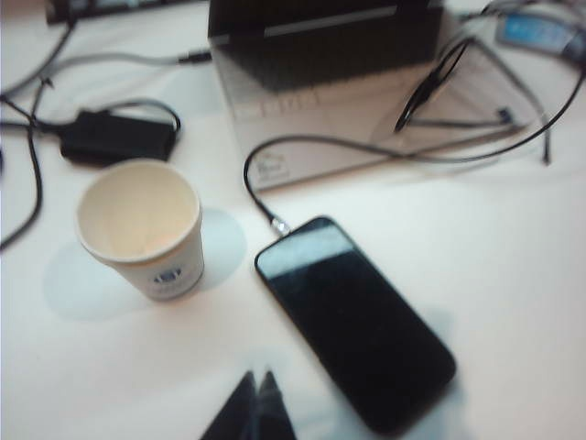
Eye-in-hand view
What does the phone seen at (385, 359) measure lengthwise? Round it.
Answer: 6 in
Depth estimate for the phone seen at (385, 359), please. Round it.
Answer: 12 in
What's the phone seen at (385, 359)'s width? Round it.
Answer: 3 in
